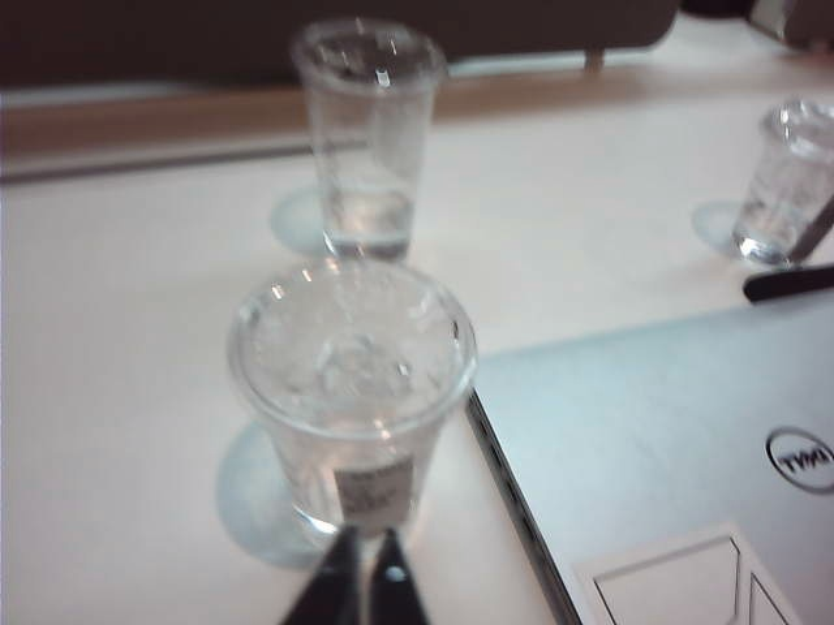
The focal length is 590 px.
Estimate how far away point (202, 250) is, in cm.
44.6
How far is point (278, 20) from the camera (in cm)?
58.3
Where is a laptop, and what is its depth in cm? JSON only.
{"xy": [661, 456], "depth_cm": 32.5}
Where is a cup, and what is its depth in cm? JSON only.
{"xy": [355, 358], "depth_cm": 21.7}
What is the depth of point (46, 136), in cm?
53.6
